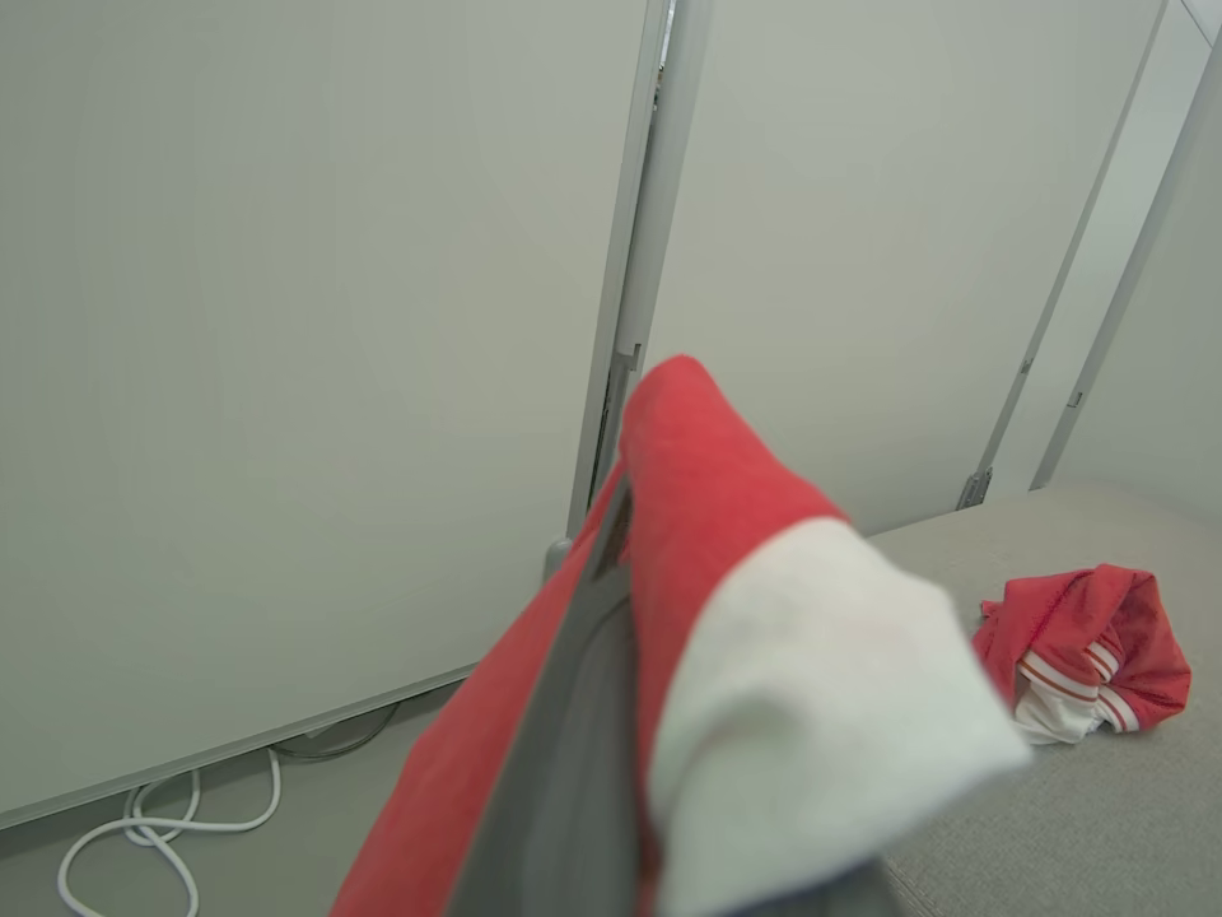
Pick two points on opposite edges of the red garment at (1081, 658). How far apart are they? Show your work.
True size ≈ 10.9 cm
Edges: (1067, 573), (1093, 728)
Size in pixels = √((1093 − 1067)² + (728 − 573)²) = 157 px
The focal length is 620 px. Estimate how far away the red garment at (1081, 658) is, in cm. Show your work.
Distance from the camera = focal length × true size / size in pixels = 620 × 10.9 / 157 = 43.0 cm
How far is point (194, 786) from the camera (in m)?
0.64
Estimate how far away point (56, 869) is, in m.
0.54
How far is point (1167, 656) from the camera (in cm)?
44.1
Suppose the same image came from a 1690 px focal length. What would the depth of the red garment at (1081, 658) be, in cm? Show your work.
Distance from the camera = focal length × true size / size in pixels = 1690 × 10.9 / 157 = 117.3 cm
